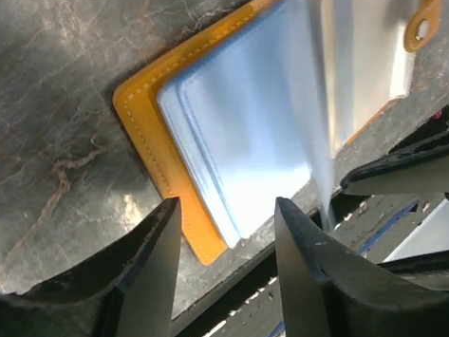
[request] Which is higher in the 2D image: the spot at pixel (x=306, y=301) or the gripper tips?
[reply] the gripper tips
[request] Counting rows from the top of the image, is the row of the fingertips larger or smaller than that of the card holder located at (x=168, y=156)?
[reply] larger
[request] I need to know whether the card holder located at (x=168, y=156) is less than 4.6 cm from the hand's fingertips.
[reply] yes
